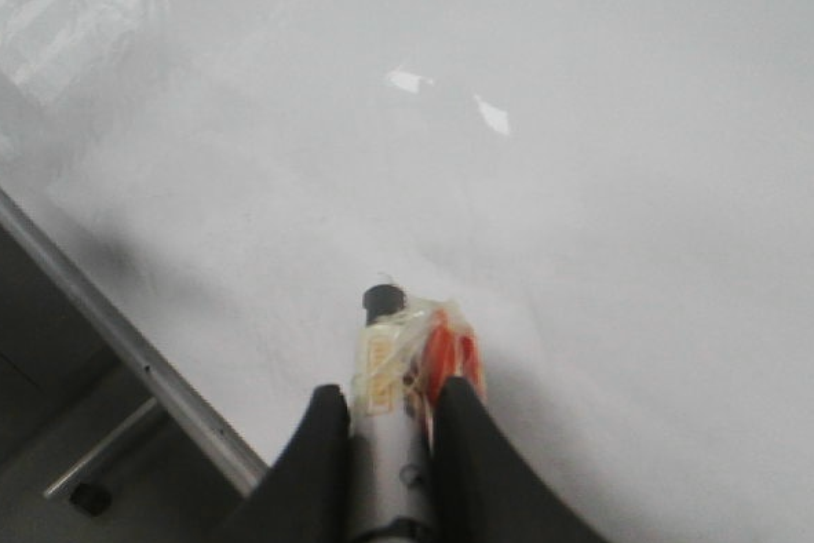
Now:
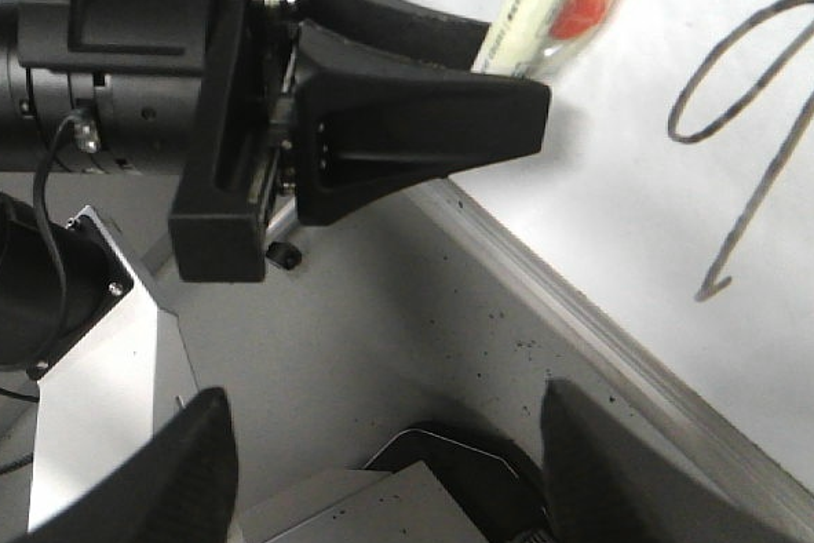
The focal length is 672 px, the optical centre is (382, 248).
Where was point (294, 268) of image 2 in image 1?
[100, 514]
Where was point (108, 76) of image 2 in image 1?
moved
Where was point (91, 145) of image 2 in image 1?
moved
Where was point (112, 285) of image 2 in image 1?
out of view
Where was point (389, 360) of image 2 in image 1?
out of view
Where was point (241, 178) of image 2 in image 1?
moved
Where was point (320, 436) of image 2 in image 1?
out of view
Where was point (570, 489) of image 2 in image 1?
on the gripper
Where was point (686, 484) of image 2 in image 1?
on the gripper
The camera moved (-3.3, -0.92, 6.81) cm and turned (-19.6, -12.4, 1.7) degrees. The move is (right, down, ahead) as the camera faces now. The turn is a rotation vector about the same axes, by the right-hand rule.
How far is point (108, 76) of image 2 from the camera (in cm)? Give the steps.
Same point in image 1: it moved, so can't triangulate
Depth ~ 18.0 cm
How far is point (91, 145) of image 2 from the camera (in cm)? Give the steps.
Same point in image 1: it moved, so can't triangulate
Depth ~ 18.6 cm
